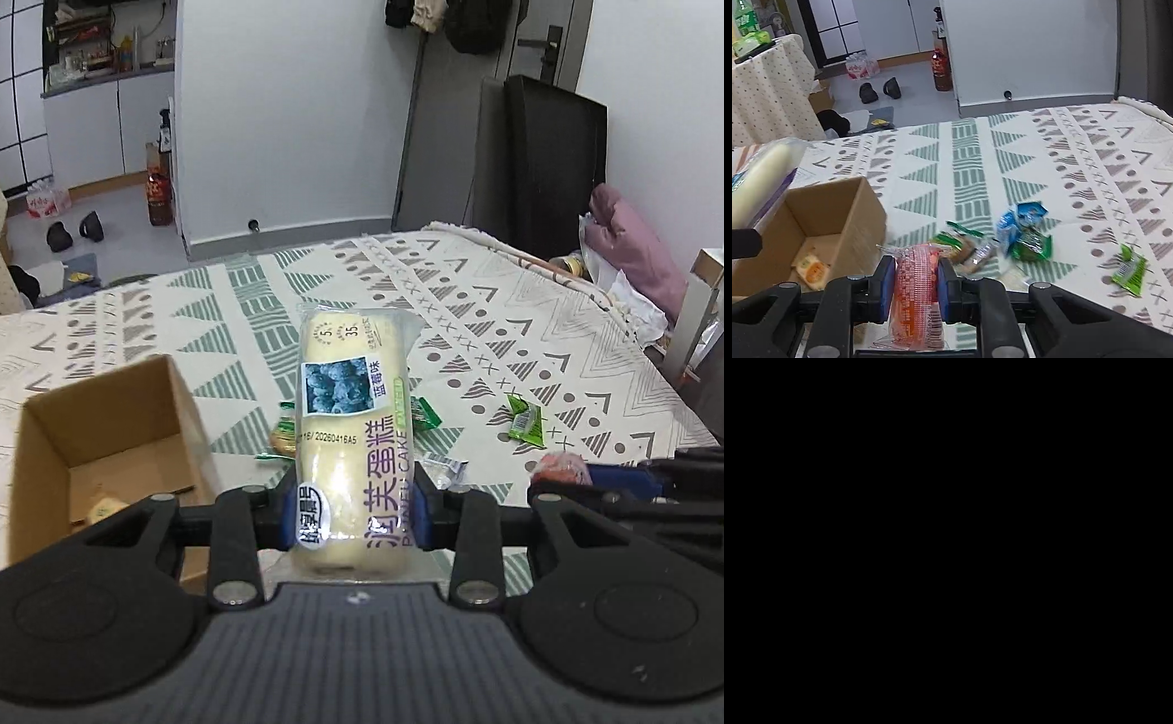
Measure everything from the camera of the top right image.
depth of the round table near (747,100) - 0.810 m
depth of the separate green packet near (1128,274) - 0.325 m
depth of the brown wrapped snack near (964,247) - 0.411 m
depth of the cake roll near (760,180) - 0.185 m
